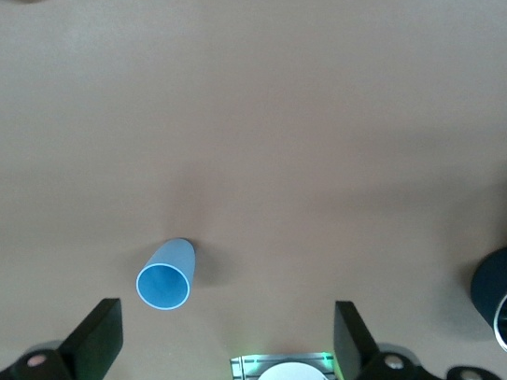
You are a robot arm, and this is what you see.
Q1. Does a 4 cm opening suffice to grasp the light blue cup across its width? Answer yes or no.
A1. No

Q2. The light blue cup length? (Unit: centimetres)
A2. Roughly 11.2 cm at its longest.

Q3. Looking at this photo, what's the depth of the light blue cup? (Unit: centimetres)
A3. I'd say 57.7 cm.

